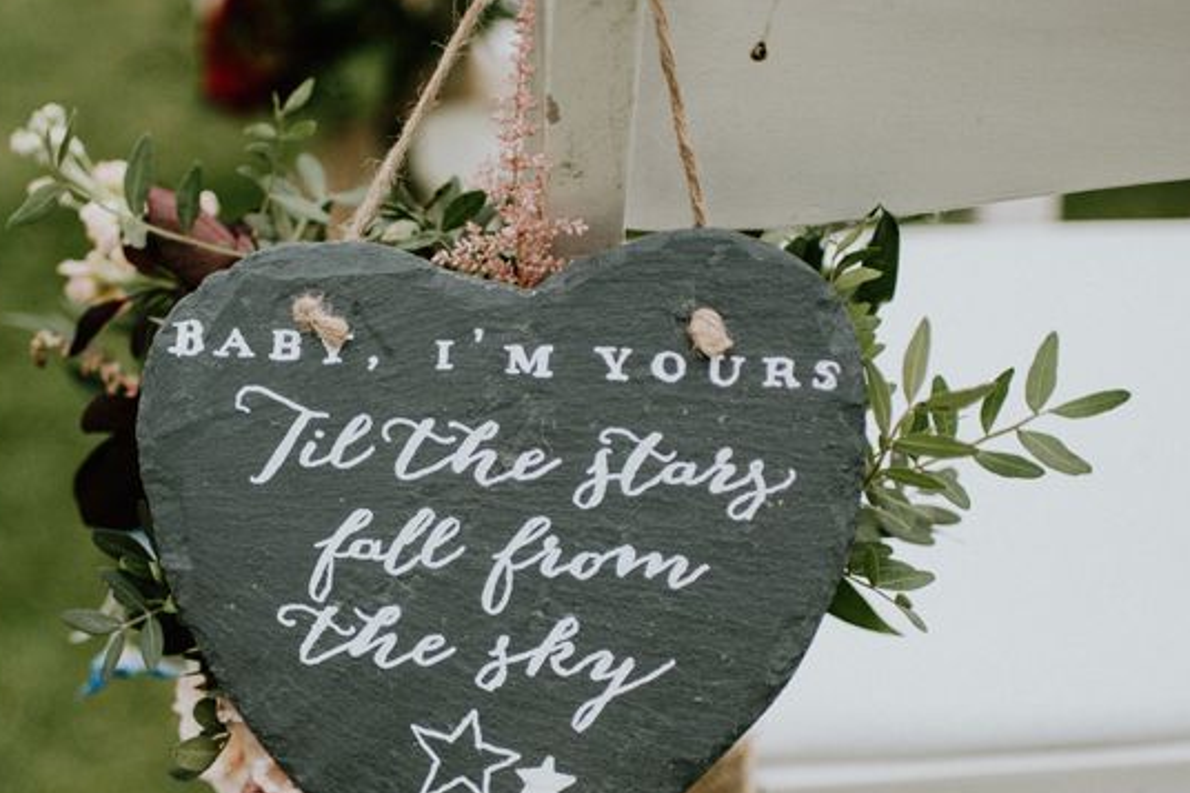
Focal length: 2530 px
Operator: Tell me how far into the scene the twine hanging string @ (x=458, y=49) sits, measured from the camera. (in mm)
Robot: The twine hanging string @ (x=458, y=49) sits about 903 millimetres away.
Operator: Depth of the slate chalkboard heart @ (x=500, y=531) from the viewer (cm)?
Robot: It's 91.3 centimetres away.
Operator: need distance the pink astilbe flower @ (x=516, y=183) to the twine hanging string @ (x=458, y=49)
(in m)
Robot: I'd say 0.052 metres.
